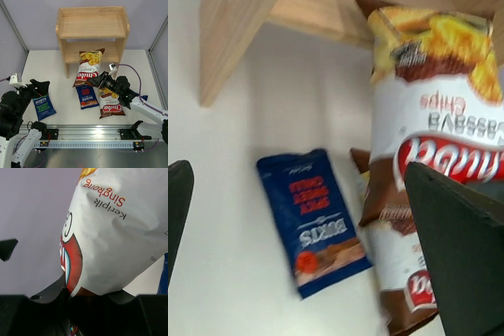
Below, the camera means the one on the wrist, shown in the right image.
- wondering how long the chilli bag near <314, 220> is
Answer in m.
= 0.195
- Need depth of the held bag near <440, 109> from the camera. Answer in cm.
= 33.8
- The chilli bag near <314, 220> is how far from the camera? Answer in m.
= 0.517
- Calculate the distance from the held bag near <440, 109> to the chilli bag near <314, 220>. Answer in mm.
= 262
